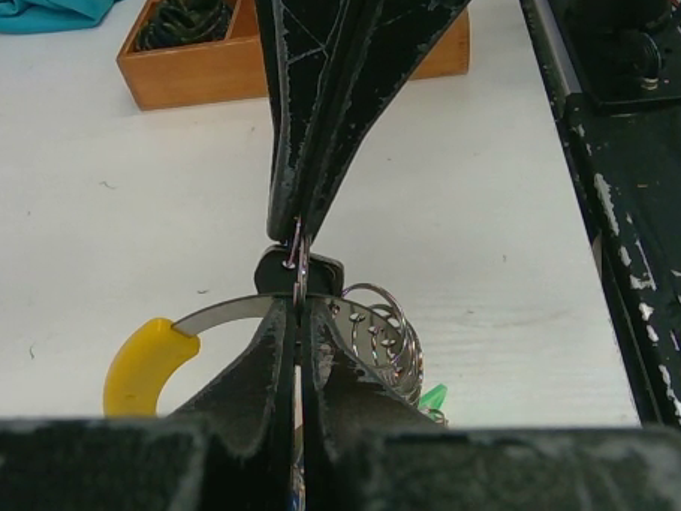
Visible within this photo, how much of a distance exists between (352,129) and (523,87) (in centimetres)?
31.9

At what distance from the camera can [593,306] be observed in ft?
0.948

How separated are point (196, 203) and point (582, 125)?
25.0 centimetres

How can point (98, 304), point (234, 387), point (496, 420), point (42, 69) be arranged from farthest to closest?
point (42, 69)
point (98, 304)
point (496, 420)
point (234, 387)

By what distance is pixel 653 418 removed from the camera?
0.827ft

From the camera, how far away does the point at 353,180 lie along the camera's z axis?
14.61 inches

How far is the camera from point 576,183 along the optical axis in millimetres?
350

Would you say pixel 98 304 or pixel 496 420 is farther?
pixel 98 304

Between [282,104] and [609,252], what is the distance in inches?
9.60

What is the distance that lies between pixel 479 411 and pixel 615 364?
0.214 ft

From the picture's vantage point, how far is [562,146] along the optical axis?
0.372 meters

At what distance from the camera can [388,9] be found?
0.343 feet

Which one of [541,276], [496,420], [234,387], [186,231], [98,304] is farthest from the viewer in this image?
[186,231]

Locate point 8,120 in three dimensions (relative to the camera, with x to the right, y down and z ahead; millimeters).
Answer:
(-287, -116, 483)

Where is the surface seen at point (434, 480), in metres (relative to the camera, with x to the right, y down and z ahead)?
(0.005, 0.012, 0.032)

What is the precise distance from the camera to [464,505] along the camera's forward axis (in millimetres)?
31

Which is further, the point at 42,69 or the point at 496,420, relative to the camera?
the point at 42,69

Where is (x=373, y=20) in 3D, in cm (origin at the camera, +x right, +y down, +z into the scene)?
(0.6, -4.3, 10.6)

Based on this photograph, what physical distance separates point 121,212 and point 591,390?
29.8 cm

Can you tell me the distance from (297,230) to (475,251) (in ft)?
0.637

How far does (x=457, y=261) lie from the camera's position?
31.8 cm

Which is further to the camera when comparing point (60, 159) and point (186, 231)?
point (60, 159)

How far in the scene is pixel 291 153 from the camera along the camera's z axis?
13.0 cm
